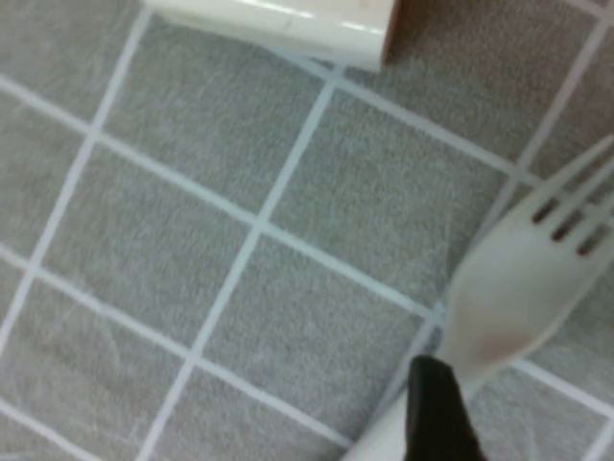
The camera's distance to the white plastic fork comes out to 14cm.
